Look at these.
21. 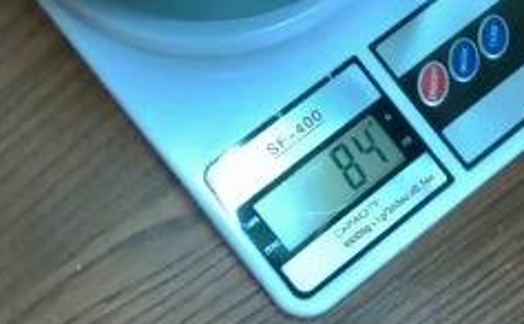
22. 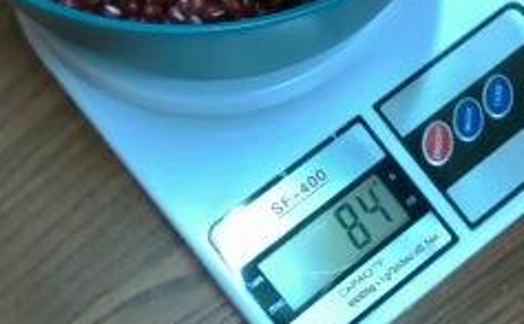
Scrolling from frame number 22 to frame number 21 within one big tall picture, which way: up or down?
down
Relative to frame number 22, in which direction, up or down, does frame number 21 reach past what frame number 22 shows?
down
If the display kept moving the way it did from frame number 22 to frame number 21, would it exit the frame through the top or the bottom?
the top
